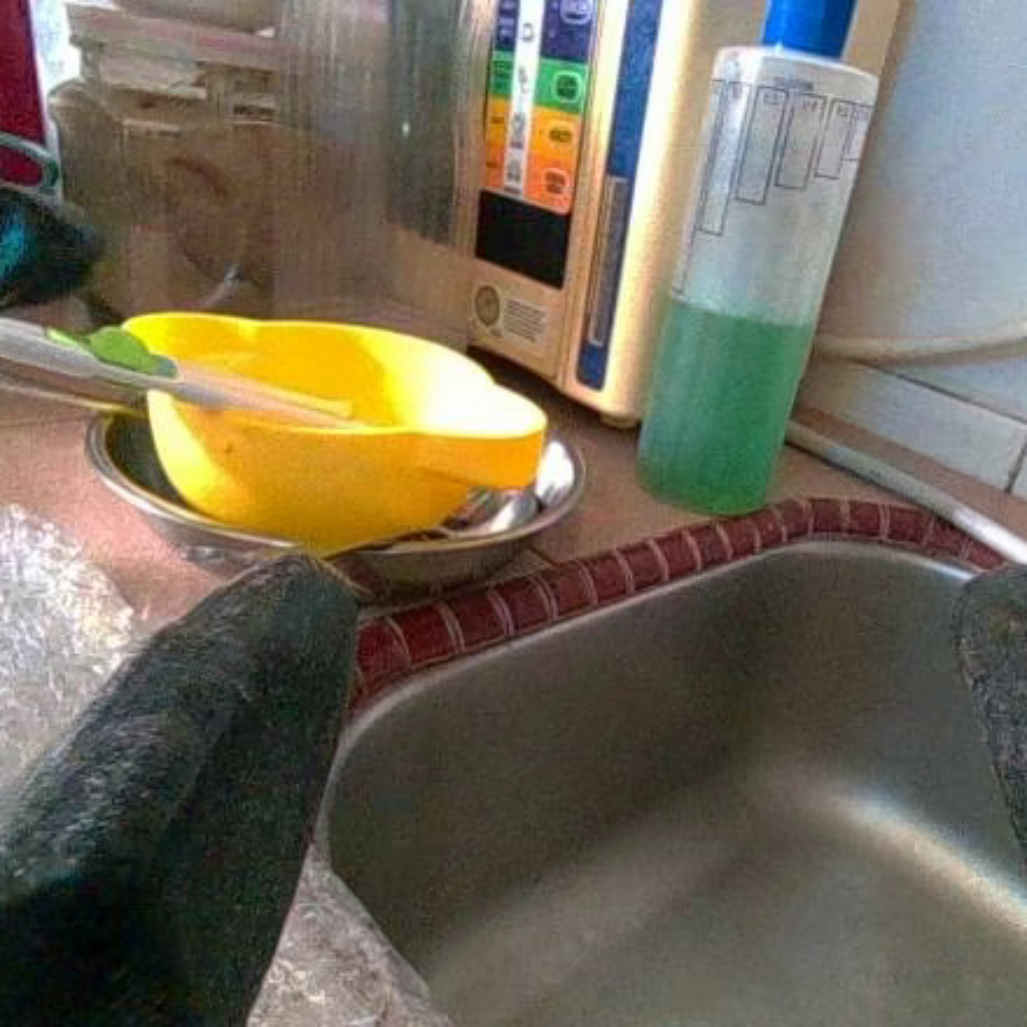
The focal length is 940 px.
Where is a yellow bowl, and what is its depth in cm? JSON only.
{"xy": [444, 432], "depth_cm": 26.9}
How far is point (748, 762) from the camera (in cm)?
44.0
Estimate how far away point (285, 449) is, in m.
0.258
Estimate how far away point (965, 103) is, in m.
0.458
